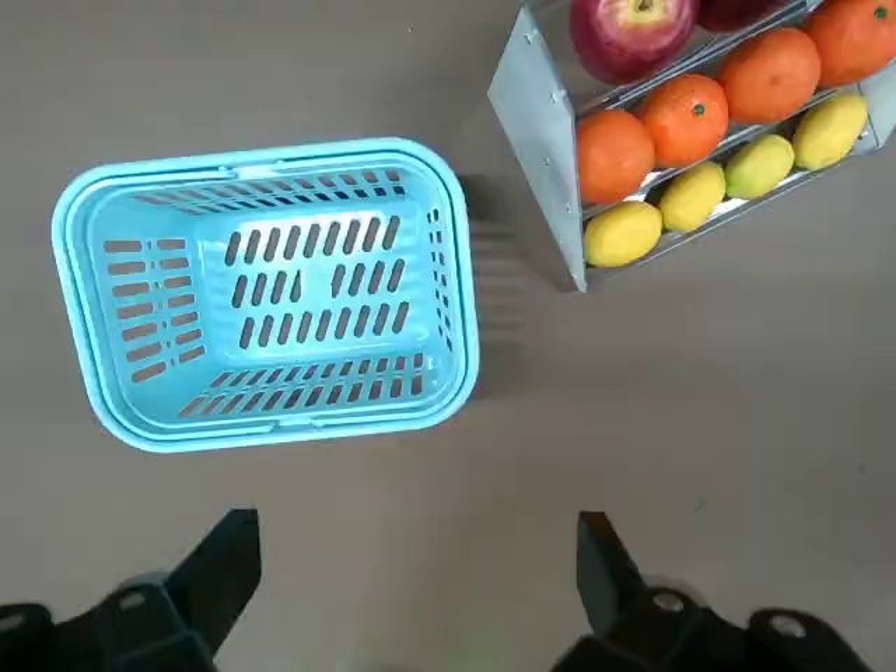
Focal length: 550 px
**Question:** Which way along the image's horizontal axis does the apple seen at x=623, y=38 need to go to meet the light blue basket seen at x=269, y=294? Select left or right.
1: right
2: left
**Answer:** 2

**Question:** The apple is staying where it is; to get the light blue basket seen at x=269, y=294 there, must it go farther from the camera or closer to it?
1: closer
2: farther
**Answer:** 1

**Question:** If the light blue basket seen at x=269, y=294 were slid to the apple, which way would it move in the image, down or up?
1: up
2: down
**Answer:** 1

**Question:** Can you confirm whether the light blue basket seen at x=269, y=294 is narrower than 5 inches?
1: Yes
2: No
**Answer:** 2

